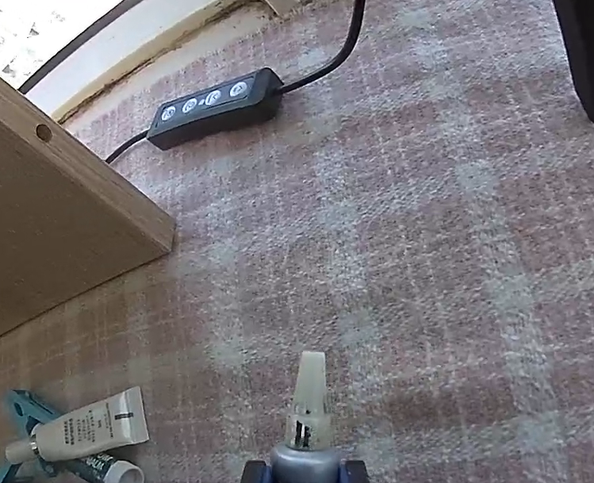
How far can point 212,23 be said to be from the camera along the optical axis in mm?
242

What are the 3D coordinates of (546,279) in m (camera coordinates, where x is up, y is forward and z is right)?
(-0.008, 0.125, 0.070)

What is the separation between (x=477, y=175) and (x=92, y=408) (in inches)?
6.64

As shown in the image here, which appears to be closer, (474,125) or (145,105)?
(474,125)

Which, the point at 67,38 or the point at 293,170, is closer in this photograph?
the point at 293,170

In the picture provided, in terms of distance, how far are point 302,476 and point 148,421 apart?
0.092 meters

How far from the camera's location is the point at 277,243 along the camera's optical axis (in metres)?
0.174

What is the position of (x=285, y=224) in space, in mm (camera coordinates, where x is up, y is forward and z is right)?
(6, 175, -4)

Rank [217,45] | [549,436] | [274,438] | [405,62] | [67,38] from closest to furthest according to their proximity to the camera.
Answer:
[549,436] → [274,438] → [405,62] → [217,45] → [67,38]

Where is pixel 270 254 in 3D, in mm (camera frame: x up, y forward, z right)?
(-4, 173, -9)

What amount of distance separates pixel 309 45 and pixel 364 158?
0.230 feet

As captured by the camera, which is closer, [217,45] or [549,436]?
[549,436]

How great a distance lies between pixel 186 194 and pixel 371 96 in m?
0.087

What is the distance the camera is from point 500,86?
6.03 inches

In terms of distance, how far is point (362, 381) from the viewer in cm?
14.0

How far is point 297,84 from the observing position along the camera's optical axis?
182mm

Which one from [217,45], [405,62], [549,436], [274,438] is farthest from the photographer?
[217,45]

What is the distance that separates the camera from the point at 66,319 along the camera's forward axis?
0.224 meters

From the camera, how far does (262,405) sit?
0.154 m

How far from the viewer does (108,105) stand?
26.6 centimetres

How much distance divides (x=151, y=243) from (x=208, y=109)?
61mm

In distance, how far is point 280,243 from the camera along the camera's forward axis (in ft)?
0.568

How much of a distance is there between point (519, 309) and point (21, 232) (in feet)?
0.605
